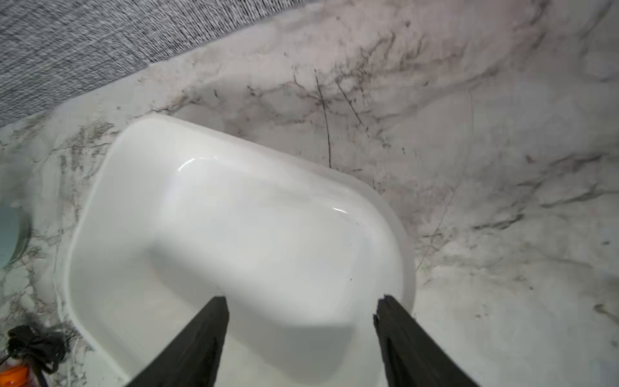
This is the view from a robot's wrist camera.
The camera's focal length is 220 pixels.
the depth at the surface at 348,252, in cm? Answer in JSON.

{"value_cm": 17.1}

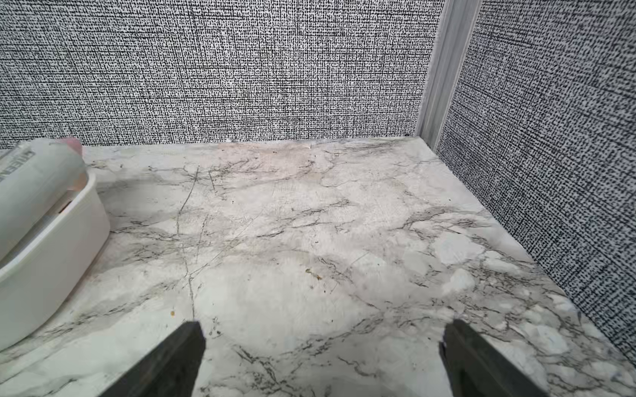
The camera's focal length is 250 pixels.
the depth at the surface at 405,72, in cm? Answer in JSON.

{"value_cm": 45.0}

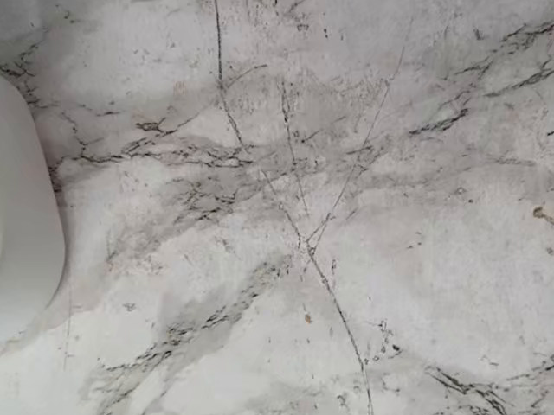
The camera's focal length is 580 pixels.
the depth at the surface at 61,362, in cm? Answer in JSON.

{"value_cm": 32.0}

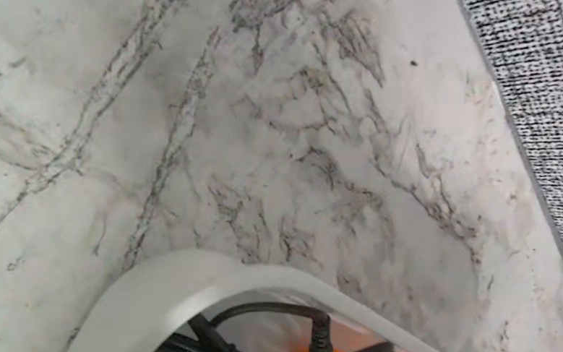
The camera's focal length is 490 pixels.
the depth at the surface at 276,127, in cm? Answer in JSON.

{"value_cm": 20.9}

